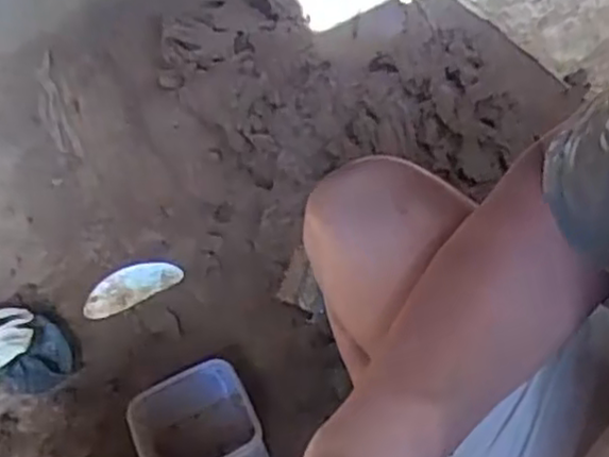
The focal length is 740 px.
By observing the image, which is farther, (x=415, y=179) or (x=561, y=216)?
(x=415, y=179)

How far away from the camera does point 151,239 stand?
112.6 cm

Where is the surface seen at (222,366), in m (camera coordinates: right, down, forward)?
(-0.096, 0.164, 0.891)

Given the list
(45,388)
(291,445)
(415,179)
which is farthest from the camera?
(45,388)

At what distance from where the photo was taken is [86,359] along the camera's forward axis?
0.991 m

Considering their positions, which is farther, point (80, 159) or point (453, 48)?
point (80, 159)

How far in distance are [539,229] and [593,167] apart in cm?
5.7

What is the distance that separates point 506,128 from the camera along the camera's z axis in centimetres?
101.0

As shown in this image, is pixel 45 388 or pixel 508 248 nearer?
pixel 508 248

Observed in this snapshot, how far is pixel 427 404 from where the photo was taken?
1.114 ft

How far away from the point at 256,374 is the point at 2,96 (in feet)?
2.516

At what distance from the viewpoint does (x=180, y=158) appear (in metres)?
1.176

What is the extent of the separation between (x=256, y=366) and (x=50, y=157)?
0.550 metres

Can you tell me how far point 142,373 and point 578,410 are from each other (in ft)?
2.053

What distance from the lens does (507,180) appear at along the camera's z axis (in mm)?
436

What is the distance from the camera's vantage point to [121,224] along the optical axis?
1.153 metres

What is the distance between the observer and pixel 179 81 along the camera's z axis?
1.265m

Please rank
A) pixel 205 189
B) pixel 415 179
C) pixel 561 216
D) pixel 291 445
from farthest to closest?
1. pixel 205 189
2. pixel 291 445
3. pixel 415 179
4. pixel 561 216

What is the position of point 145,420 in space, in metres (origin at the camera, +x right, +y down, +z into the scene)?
(-0.188, 0.228, 0.897)

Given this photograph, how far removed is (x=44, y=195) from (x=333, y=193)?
77.0 cm

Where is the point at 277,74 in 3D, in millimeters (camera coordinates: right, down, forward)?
(-37, -227, 1132)

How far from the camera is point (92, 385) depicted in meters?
0.978

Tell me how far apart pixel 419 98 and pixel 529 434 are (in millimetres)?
611
